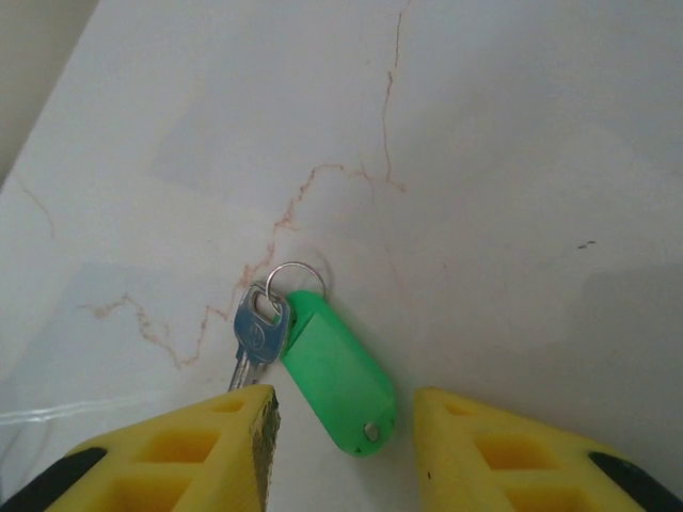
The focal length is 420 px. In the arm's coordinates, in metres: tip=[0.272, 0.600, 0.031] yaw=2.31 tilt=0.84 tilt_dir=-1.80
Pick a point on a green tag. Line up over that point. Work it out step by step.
Green tag: at (339, 368)
Spot straight below the gripper: (367, 400)
Offset right in the picture ≈ -0.007 m
Offset up in the picture ≈ 0.008 m
Picture right, in the arm's axes = (cos(yaw), sin(yaw)) = (cos(2.31), sin(2.31)) = (-0.674, 0.739)
Picture up, in the arm's axes = (-sin(yaw), cos(yaw)) = (-0.739, -0.674)
Move = offset right * picture right + offset up * picture up = -0.007 * (-0.674, 0.739) + 0.008 * (-0.739, -0.674) = (-0.001, -0.011) m
Goal = tip + move = (0.272, 0.600) + (-0.001, -0.011) = (0.271, 0.589) m
Distance to move = sqrt((-0.001)^2 + (-0.011)^2) = 0.011 m
Lined up before the move (within 0.02 m)? 0.011 < 0.02, so yes
